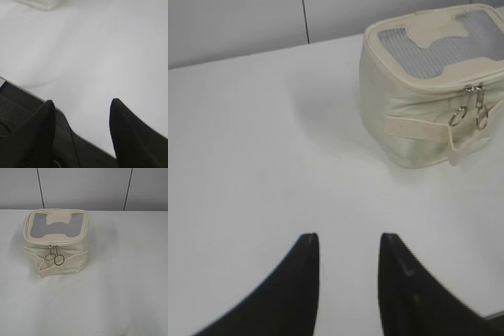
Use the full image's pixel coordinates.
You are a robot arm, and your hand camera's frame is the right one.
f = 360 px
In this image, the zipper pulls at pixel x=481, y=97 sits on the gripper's right.
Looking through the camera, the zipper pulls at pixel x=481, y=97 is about 38.8 centimetres away.
